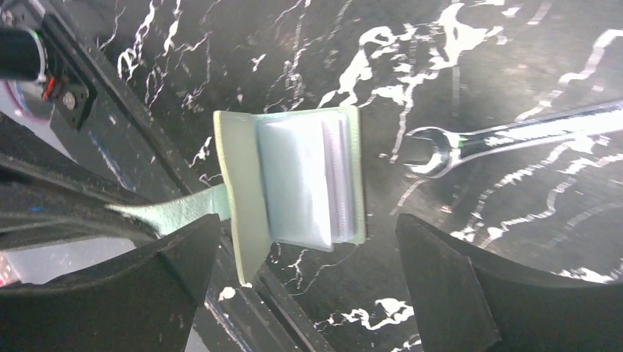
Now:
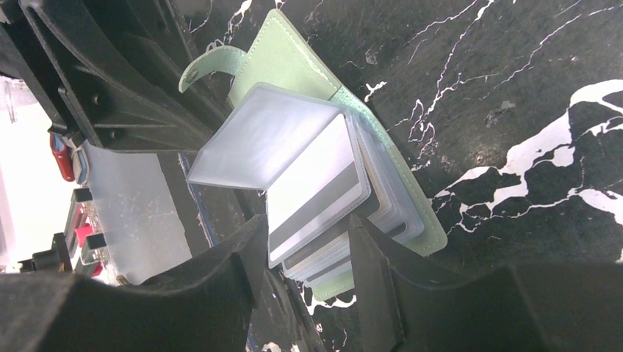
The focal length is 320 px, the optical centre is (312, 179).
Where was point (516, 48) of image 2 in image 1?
[330, 18]
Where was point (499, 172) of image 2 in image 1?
[340, 92]
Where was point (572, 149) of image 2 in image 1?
[368, 68]
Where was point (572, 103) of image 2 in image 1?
[362, 43]
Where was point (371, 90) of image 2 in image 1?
[256, 62]
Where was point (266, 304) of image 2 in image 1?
[214, 257]
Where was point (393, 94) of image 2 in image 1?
[271, 61]
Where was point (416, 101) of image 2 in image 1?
[286, 62]
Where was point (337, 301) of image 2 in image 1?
hidden
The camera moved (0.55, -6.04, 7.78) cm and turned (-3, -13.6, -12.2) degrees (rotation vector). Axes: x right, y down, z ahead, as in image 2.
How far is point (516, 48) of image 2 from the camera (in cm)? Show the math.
Same point in image 1: (330, 18)
Lens distortion: small
Corrected for the turn = (330, 18) rotated by (3, 13.6, 12.2) degrees = (449, 3)
Parallax in x = 449 - 516 = -67 px
Pixels from centre = 449 - 312 = 137 px
Depth = (focal length · move right - pixels from centre · move ahead) / parallax = (320 · 0.55 - 137 · 7.78) / (-67) = (176 - 1065.86) / (-67) = -889.86 / (-67) = 13.3 cm
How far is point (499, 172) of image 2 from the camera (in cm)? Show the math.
Same point in image 1: (340, 92)
Lens distortion: small
Corrected for the turn = (340, 92) rotated by (3, 13.6, 12.2) degrees = (442, 85)
Parallax in y = 85 - 172 = -87 px
Pixels from centre = 85 - 179 = -94 px
Depth = (focal length · move down - pixels from centre · move ahead) / parallax = (320 · (-6.04) - (-94) · 7.78) / (-87) = (-1932.8 - (-731.32)) / (-87) = -1201.48 / (-87) = 13.8 cm
